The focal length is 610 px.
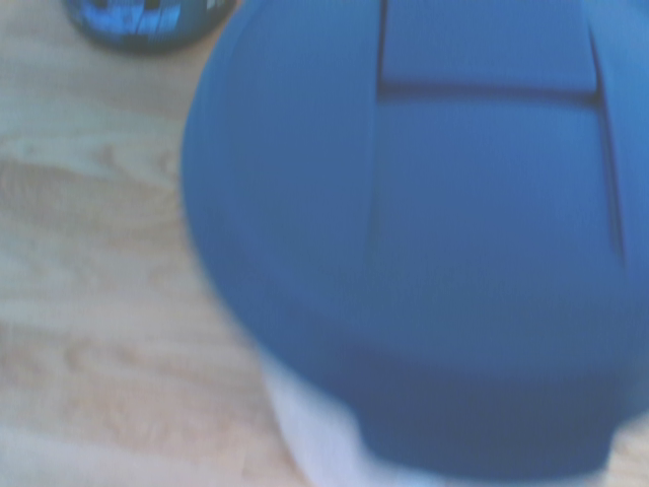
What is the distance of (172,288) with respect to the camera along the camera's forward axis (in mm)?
336

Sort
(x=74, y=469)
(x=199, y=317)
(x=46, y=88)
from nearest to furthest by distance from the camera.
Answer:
(x=74, y=469) < (x=199, y=317) < (x=46, y=88)

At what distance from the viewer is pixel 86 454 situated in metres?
0.29

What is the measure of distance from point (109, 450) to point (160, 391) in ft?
0.12

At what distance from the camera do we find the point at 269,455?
0.29m

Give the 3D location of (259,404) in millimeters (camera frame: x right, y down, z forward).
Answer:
(-33, 82, 304)

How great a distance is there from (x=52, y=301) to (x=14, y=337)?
0.082ft

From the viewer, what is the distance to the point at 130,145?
386 millimetres

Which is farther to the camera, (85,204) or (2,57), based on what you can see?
(2,57)

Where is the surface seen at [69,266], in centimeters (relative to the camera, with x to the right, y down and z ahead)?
(-14.2, 1.6, 34.4)

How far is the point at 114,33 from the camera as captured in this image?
400 mm

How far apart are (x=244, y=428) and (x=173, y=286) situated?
0.09 metres

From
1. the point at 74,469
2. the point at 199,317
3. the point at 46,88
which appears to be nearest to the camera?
the point at 74,469

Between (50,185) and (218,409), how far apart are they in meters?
0.17

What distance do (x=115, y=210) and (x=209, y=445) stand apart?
150 mm

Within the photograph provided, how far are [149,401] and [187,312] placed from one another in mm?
49

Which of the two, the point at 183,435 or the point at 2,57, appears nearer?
the point at 183,435

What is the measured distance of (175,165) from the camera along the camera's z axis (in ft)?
1.24

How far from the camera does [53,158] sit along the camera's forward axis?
0.38 m

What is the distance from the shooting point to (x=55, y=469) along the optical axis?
290mm

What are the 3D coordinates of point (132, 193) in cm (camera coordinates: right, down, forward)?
(-11.5, -2.7, 36.8)

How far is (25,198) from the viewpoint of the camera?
36.6 centimetres

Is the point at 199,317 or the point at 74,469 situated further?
the point at 199,317
